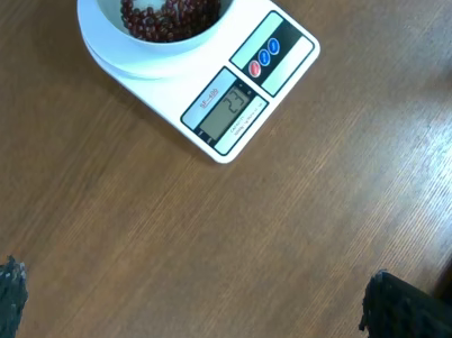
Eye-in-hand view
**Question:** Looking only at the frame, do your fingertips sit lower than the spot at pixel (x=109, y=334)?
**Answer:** No

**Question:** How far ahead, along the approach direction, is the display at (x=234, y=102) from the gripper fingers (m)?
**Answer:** 0.261 m

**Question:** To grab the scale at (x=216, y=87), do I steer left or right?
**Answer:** Right

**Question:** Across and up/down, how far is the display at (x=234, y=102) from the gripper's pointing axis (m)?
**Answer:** 0.032 m right; 0.030 m down

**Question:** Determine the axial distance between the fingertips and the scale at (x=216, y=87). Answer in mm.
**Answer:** 267 mm

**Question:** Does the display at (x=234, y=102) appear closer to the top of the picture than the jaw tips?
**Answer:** Yes

